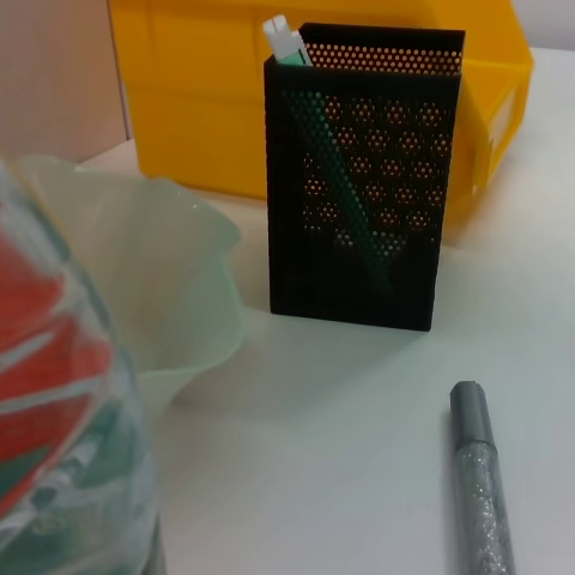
- the yellow bin at (203, 85)-the pen holder at (357, 179) closer to camera: the pen holder
- the pen holder at (357, 179) real width: 7.0 cm
- longest extent of the pen holder at (357, 179): 12.9 cm
